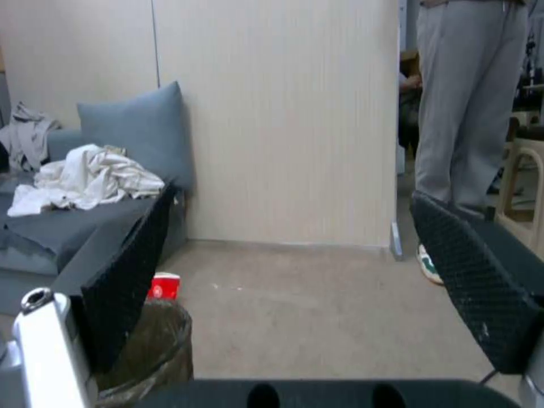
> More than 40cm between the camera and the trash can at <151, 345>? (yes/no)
Yes
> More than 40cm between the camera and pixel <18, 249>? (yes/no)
Yes
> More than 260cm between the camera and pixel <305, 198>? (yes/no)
No
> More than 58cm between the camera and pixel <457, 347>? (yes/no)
Yes
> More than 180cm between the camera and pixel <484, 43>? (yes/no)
No
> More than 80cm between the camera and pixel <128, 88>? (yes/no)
Yes
